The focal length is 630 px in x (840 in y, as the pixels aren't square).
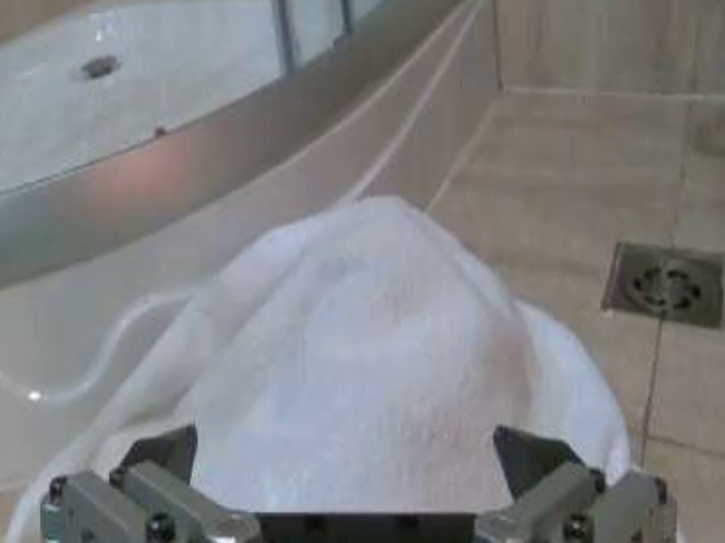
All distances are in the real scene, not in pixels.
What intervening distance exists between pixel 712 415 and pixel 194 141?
43.0 centimetres

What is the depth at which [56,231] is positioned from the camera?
46.1cm

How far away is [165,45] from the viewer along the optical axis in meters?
1.06

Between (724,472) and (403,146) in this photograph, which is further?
(403,146)

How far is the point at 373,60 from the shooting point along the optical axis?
24.89 inches

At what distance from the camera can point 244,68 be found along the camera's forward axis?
945 millimetres

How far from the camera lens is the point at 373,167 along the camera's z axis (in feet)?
2.09

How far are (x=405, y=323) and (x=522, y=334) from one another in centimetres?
8.5

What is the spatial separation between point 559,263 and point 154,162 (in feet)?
1.32

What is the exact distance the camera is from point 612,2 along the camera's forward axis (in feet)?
2.68

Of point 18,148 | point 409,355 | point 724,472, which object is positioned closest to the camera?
point 409,355

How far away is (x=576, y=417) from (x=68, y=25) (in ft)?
3.69

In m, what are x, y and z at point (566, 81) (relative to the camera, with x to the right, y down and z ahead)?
(0.282, -0.199, 0.882)

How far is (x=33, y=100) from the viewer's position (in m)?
0.97

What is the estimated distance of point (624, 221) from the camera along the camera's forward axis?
68.5 centimetres

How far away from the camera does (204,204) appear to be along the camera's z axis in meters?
0.51

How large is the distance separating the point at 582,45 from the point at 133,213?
63.4cm

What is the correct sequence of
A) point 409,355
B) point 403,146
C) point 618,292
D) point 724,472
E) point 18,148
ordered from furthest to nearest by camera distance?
point 18,148
point 403,146
point 618,292
point 724,472
point 409,355

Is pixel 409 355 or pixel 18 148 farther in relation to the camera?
pixel 18 148

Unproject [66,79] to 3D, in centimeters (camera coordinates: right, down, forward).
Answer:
(-51.0, -24.7, 102.4)

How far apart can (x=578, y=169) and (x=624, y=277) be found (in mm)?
181

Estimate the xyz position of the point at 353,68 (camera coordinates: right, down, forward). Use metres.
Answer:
(-0.010, -0.149, 0.605)

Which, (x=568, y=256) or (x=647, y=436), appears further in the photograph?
(x=568, y=256)
